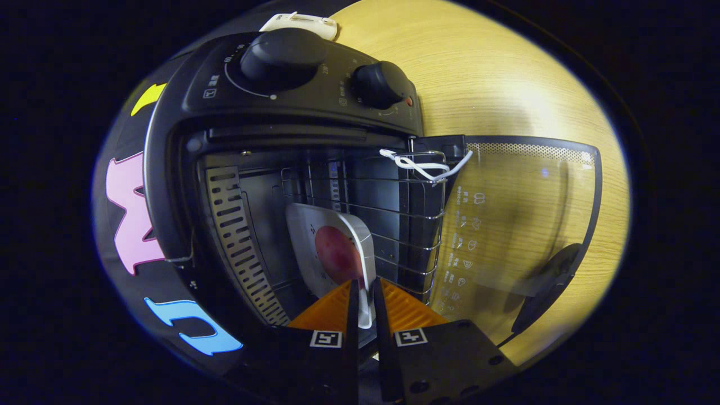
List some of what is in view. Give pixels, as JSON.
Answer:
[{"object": "white plate", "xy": [360, 238]}, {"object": "wooden table", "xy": [477, 73]}, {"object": "open toaster oven", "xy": [235, 186]}, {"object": "glass door", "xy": [523, 224]}, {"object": "wire rack", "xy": [410, 224]}]

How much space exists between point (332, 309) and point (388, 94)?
151 mm

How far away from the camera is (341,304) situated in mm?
103

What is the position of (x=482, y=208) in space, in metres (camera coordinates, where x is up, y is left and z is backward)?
(-0.004, -0.095, -0.124)

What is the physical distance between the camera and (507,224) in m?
0.112

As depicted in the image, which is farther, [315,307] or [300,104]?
[315,307]

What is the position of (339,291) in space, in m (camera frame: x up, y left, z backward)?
(-0.075, 0.020, -0.123)

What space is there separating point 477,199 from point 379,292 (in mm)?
112

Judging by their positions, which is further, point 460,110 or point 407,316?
point 460,110

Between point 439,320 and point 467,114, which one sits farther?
point 467,114

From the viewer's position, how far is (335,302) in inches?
4.10

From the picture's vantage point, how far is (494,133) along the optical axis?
4.09 inches

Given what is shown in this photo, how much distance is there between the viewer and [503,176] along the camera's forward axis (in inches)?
4.28

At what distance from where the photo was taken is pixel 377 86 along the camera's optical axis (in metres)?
0.078

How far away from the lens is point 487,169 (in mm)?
116

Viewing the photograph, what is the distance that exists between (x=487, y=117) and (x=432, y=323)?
0.169m

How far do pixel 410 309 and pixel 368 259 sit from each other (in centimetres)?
5.4

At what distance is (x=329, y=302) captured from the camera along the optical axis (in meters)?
0.104
